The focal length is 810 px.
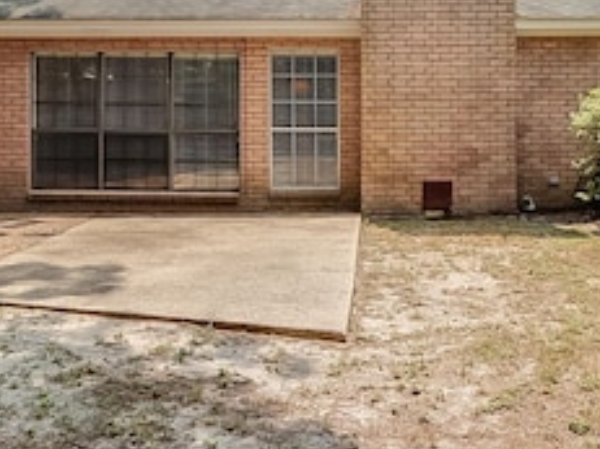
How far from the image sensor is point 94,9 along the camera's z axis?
10458mm

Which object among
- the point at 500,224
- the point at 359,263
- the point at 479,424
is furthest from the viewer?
the point at 500,224

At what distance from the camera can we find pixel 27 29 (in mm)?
10477

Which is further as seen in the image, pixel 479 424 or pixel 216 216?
pixel 216 216

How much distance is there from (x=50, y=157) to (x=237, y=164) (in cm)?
256

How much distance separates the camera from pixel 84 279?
272 inches

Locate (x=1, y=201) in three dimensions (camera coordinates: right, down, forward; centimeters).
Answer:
(-395, -36, 1110)

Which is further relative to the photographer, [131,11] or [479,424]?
[131,11]

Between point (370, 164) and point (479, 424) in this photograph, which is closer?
point (479, 424)

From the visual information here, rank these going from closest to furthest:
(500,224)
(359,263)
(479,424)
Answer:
(479,424), (359,263), (500,224)

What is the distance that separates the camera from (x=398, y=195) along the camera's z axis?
396 inches

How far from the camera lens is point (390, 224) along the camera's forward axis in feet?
31.7

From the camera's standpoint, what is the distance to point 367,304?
245 inches

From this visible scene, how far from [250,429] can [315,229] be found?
514cm

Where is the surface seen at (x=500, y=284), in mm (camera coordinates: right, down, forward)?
(1660, 469, 6754)

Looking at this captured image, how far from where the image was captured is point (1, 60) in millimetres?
10837

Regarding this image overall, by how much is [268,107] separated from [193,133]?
3.54 feet

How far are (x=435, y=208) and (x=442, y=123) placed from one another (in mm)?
1058

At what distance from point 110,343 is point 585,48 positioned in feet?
24.5

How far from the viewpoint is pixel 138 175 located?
11034 millimetres

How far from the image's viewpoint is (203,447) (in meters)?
3.92

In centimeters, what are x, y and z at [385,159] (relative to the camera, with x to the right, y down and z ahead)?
(107, -83, 998)

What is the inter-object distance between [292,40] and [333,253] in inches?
150
